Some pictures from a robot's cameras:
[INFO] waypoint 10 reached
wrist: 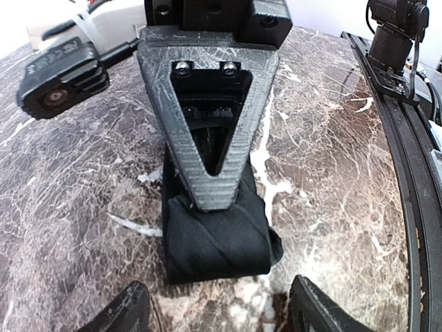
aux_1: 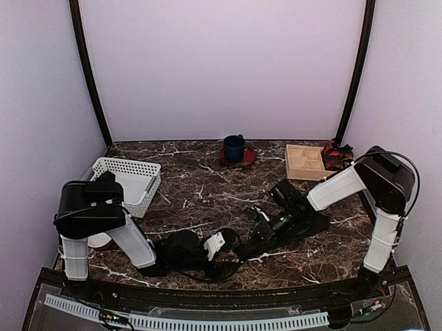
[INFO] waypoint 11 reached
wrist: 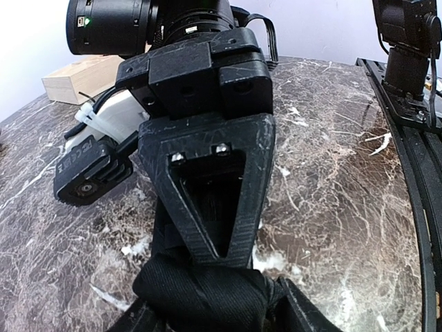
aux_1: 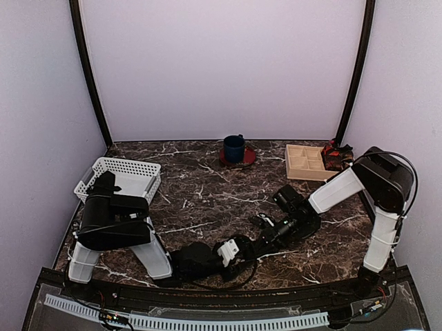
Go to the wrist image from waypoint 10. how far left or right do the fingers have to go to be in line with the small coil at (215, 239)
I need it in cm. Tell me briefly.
Roughly 0.2cm left.

